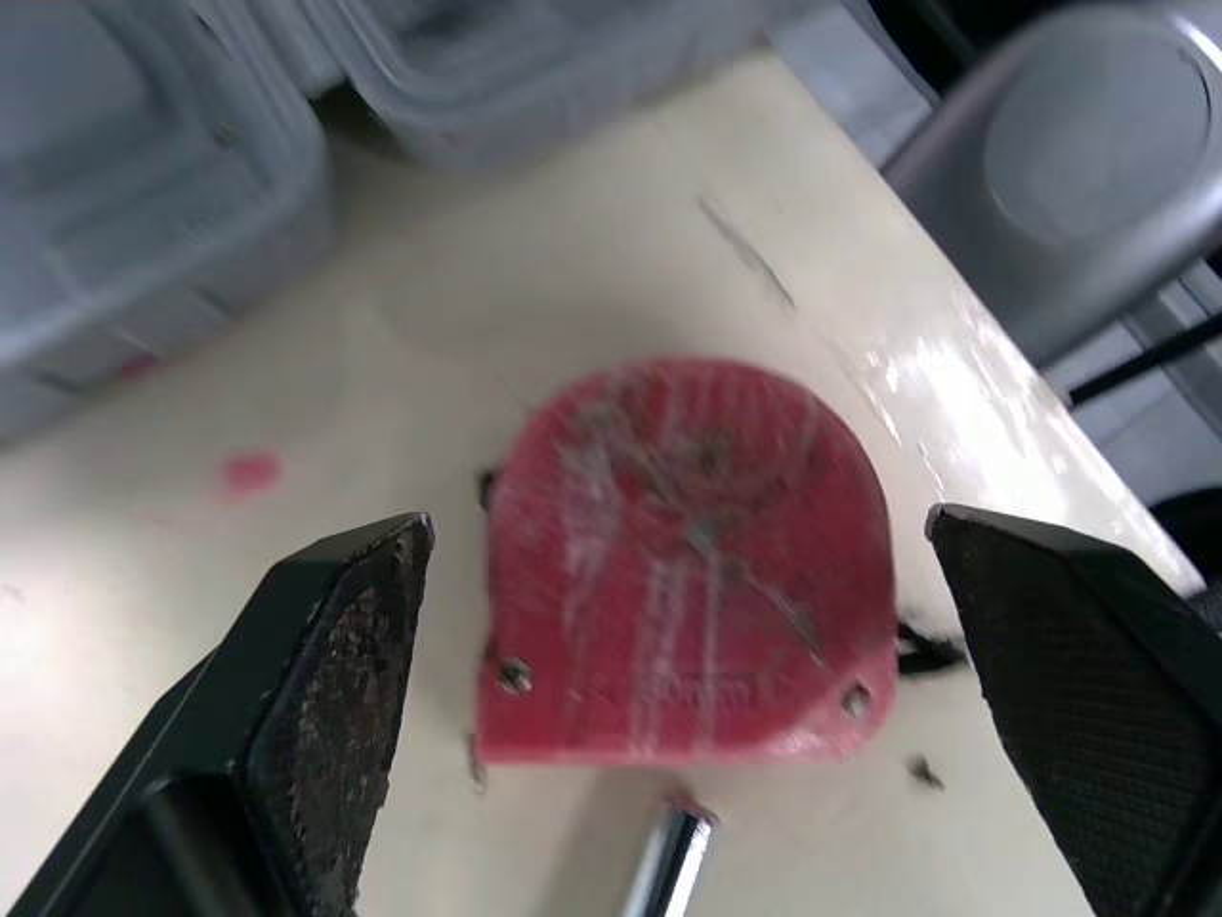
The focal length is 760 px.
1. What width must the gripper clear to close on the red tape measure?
Around 5.1 cm.
